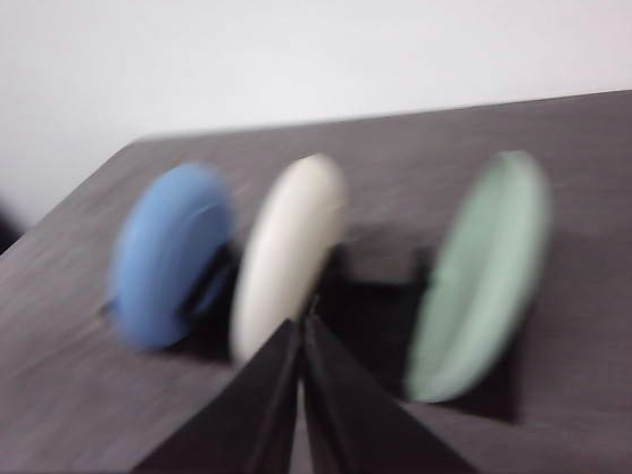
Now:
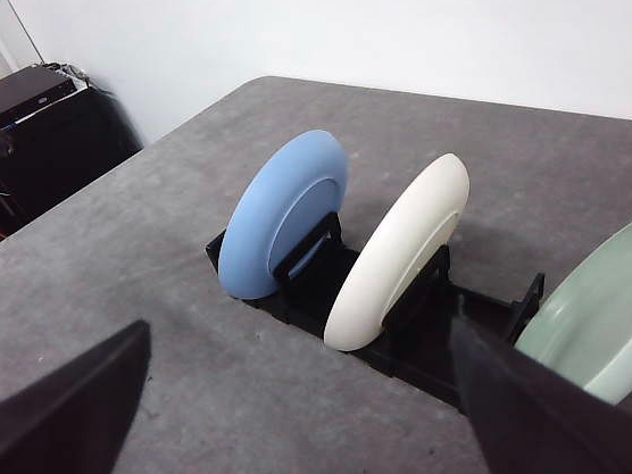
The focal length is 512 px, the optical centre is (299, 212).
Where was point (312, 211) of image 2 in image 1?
[204, 244]
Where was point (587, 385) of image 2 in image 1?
[470, 322]
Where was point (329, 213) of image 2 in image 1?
[221, 244]
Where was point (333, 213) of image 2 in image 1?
[227, 244]
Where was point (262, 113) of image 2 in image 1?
[145, 170]
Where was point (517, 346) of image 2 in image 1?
[421, 319]
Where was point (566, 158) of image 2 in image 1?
[429, 149]
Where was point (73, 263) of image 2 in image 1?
out of view
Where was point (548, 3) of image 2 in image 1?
[380, 18]
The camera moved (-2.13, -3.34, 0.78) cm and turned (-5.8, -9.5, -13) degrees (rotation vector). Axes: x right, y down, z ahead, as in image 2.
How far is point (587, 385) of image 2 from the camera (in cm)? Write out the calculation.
Match in image 1: (470, 322)
Lens distortion: small
Corrected for the turn = (470, 322) rotated by (5.8, 9.5, 13) degrees = (540, 322)
Shift in y = 322 - 385 = -63 px
Pixels from centre = 322 - 212 = 110 px
Depth = (focal length * move down - pixels from centre * move ahead) / shift = (512 * (-3.34) - 110 * 0.78) / (-63) = (-1710.08 - 85.8) / (-63) = -1795.88 / (-63) = 28.5 cm
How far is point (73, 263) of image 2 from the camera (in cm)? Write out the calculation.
Match in image 1: out of view, so can't triangulate
Depth by eye ≈ 76.3 cm
